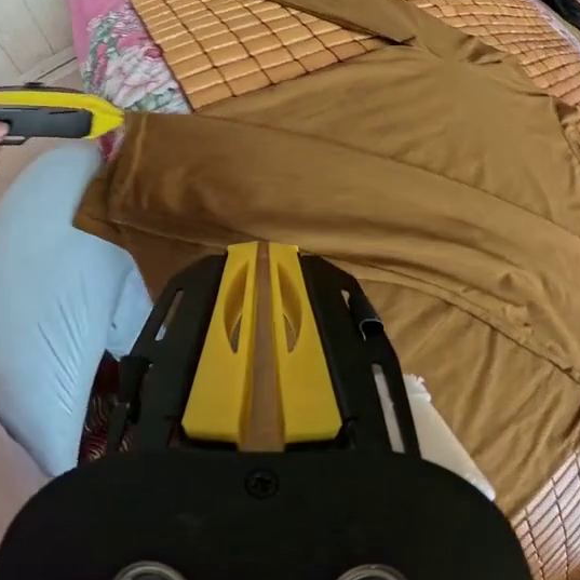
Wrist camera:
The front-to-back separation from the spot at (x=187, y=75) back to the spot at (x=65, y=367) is 33 millimetres.
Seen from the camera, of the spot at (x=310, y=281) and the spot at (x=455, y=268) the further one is the spot at (x=455, y=268).
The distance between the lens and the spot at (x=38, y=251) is 206 millimetres.
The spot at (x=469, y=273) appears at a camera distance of 198 millimetres.
